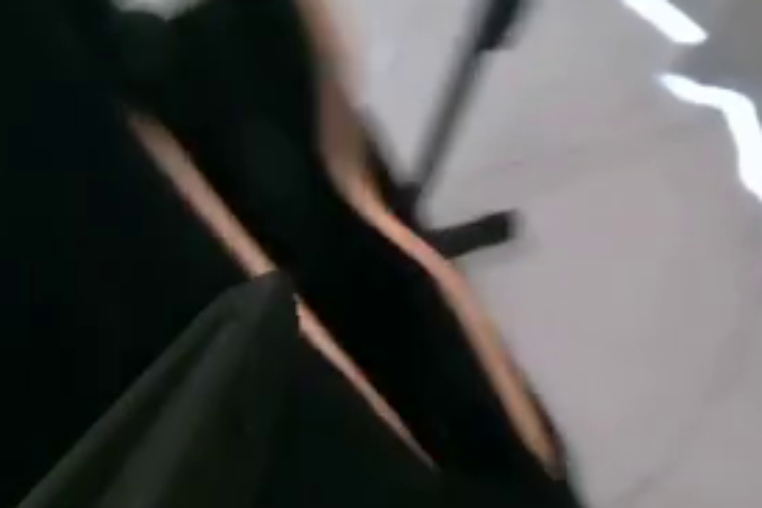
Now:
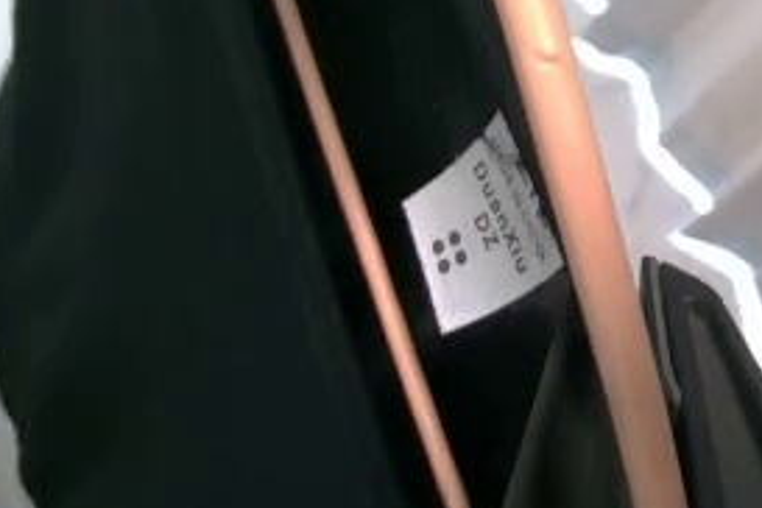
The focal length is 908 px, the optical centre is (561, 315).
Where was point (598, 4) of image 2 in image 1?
[692, 33]
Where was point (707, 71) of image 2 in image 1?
out of view
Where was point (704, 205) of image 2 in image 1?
out of view
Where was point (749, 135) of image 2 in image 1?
out of view
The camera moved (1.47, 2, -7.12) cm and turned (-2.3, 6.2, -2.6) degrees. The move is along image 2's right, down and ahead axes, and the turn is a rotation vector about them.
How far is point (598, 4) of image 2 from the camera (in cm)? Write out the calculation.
Same point in image 1: (692, 33)
Lens distortion: small
With the camera's turn undone = (692, 33) rotated by (2.3, -6.2, 2.6) degrees = (607, 0)
Parallax in x = 607 - 598 = 9 px, too small to triangulate
Depth by eye ≈ 160.8 cm
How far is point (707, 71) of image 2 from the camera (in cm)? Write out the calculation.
Same point in image 1: out of view, so can't triangulate
Depth by eye ≈ 150.2 cm
